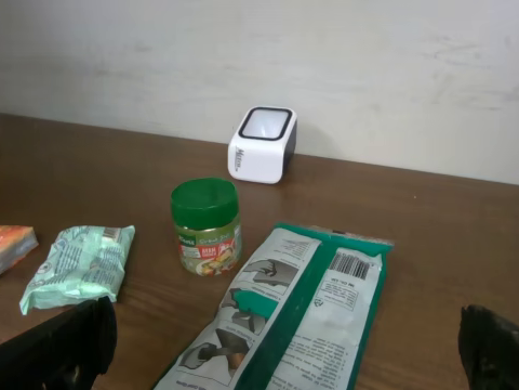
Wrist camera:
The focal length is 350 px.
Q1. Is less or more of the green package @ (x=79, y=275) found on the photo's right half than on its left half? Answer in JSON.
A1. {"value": "less"}

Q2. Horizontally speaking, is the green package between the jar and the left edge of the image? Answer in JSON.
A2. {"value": "yes"}

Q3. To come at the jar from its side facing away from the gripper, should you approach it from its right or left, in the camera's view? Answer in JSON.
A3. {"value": "left"}

